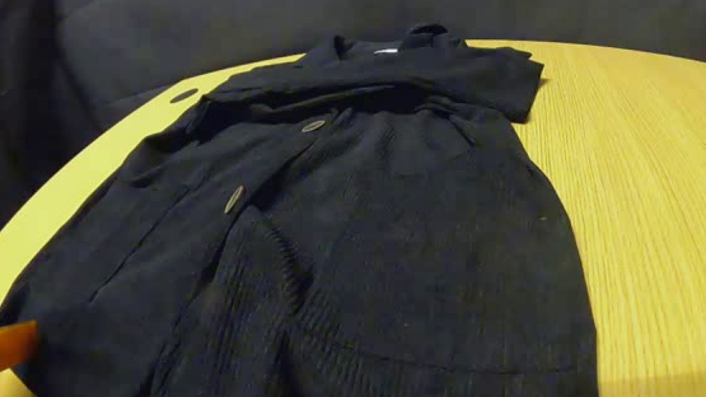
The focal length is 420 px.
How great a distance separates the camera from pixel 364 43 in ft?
2.070

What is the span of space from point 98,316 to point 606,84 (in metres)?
0.555

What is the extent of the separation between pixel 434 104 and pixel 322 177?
0.139 meters

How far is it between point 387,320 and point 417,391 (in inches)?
1.79

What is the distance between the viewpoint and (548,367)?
15.4cm

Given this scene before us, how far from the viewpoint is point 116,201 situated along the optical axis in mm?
380

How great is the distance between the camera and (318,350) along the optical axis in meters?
0.186

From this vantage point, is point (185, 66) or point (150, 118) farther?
point (185, 66)

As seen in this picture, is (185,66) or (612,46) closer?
(612,46)

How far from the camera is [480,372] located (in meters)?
0.160

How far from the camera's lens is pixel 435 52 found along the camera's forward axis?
477 millimetres

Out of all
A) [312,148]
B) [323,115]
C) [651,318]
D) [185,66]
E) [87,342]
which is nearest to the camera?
[651,318]

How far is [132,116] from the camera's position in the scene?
28.33 inches

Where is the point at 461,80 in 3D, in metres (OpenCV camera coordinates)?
(0.100, -0.139, 0.402)

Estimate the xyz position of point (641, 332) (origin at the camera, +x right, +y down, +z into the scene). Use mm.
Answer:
(137, 67, 156)

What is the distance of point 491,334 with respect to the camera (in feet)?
0.580

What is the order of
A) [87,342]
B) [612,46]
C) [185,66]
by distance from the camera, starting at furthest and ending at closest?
[185,66]
[612,46]
[87,342]

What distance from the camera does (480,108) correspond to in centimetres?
36.4

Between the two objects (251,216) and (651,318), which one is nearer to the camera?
(651,318)

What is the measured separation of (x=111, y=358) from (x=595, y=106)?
1.567ft

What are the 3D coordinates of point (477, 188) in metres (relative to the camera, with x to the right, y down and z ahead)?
(0.081, -0.009, 0.270)

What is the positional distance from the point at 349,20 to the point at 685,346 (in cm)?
75.1

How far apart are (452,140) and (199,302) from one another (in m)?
0.232
